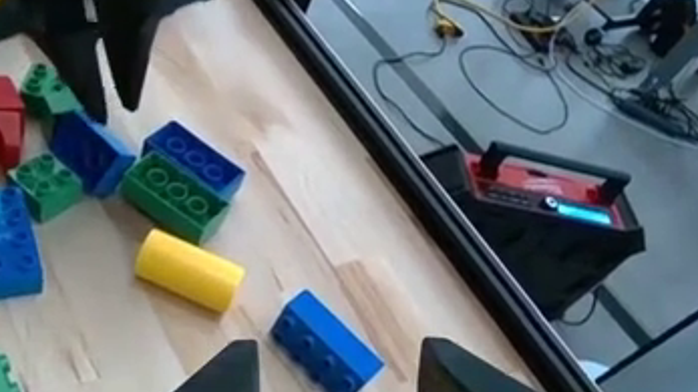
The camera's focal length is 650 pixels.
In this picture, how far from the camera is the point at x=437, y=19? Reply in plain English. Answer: In camera coordinates, the point at x=437, y=19 has a depth of 2.901 m.
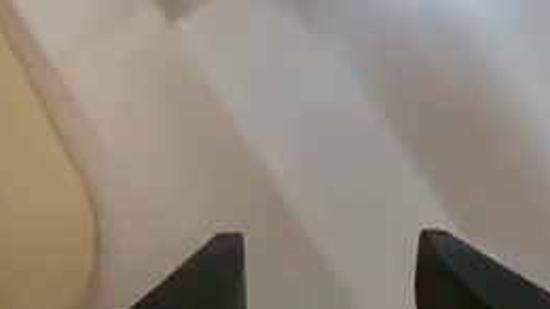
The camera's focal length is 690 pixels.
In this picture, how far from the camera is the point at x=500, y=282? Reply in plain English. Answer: In camera coordinates, the point at x=500, y=282 has a depth of 0.086 m.
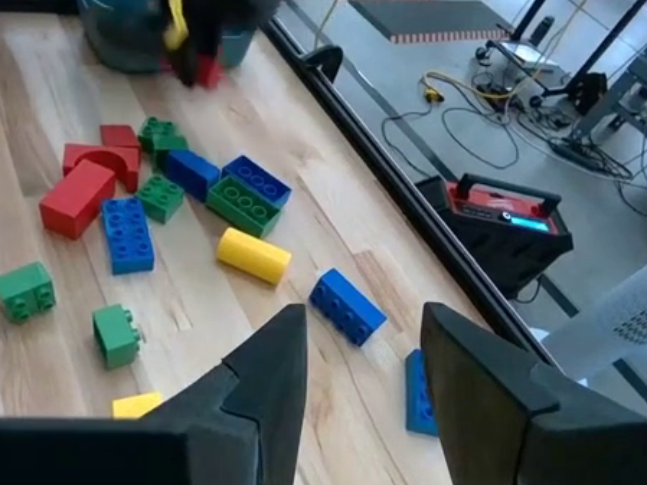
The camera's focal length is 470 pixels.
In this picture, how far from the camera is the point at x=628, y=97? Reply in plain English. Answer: In camera coordinates, the point at x=628, y=97 has a depth of 2.964 m.
